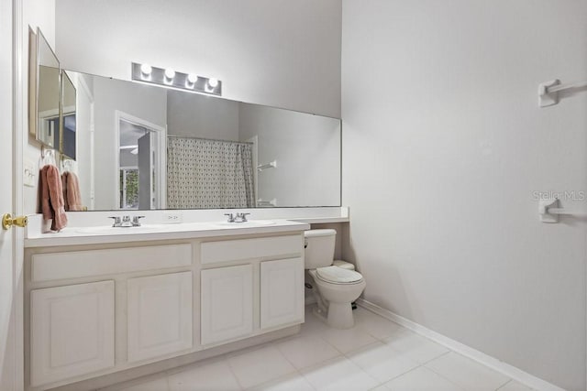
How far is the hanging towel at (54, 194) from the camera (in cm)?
144.5
